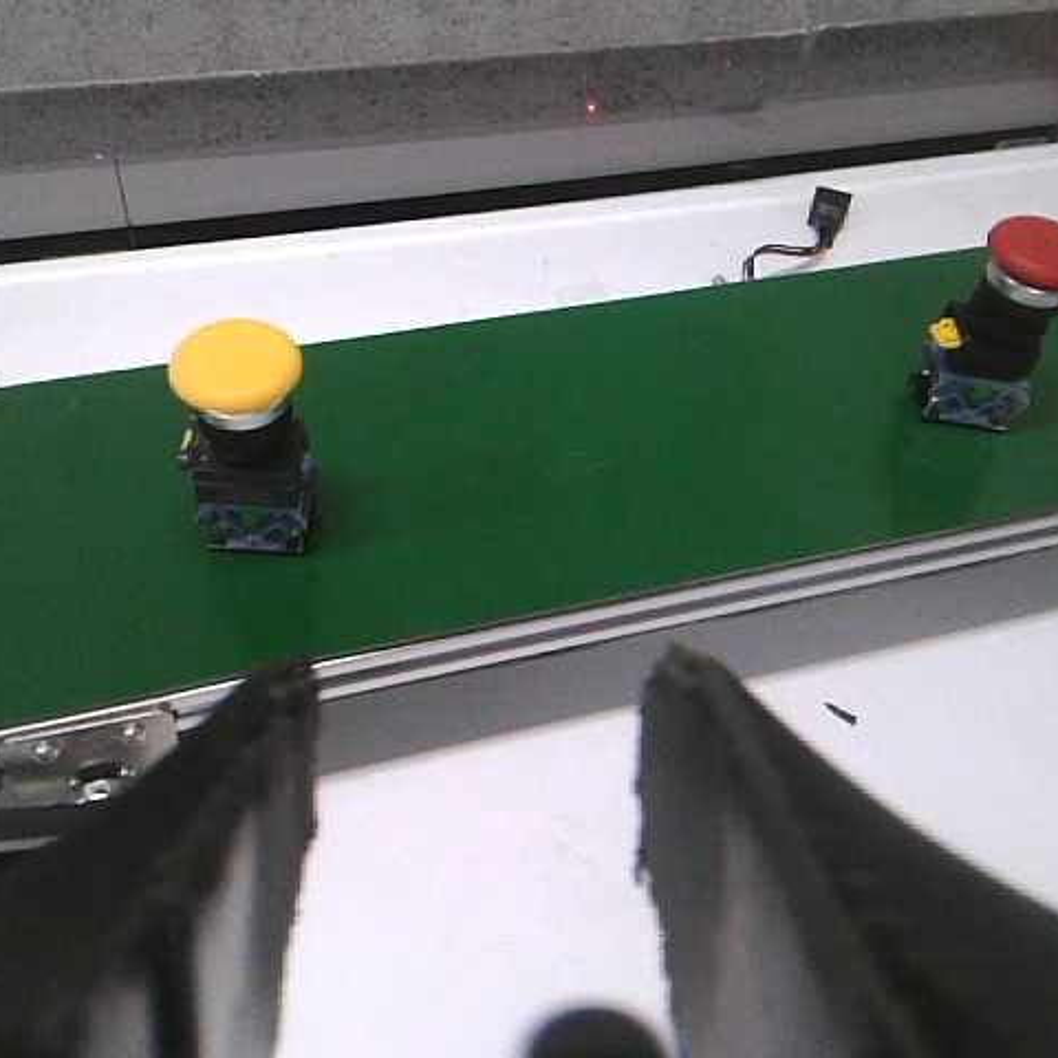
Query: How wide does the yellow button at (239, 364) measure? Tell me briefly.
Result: 3.6 cm
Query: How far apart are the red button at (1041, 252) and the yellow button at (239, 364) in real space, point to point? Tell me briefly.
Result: Close to 27.2 cm.
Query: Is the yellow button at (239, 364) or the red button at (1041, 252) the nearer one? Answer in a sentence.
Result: It's the yellow button.
